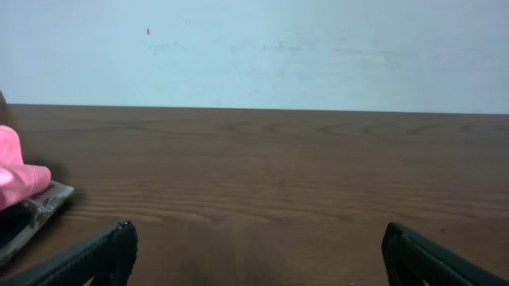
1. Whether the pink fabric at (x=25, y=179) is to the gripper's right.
No
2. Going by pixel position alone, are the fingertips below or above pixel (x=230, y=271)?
Above
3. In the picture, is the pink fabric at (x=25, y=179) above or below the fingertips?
Above
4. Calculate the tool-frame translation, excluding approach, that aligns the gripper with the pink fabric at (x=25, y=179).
Left by 21.9 cm, down by 6.5 cm
